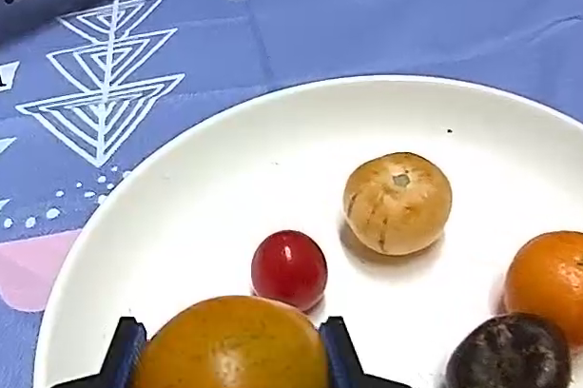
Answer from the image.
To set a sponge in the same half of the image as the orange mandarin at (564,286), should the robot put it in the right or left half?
right
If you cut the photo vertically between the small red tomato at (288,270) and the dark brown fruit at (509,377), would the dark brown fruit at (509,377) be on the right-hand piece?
yes
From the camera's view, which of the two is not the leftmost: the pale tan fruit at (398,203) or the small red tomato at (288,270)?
the pale tan fruit
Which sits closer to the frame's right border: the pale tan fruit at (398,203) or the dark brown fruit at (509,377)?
the dark brown fruit
